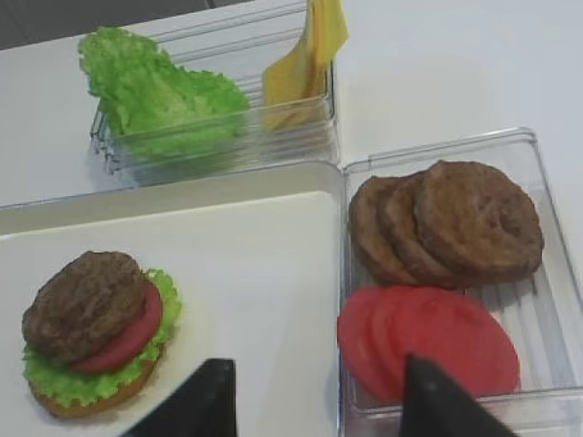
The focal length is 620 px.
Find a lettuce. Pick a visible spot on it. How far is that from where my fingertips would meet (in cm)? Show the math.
Where the fingertips would meet: pixel (317, 404), depth ≈ 12.2 cm
Lettuce: pixel (146, 94), depth ≈ 54.2 cm
Forward = object depth - fingertip depth = 54.2 - 12.2 = 42.0 cm
Right of the fingertips ≈ -14.9 cm
Down from the fingertips ≈ -18.3 cm
Straight-line distance = √(forward² + right² + down²) = √(42.0² + (-14.9)² + (-18.3)²) = 48.2 cm
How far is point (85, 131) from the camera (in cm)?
63.2
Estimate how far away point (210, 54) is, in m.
0.664
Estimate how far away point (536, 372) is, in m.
0.377
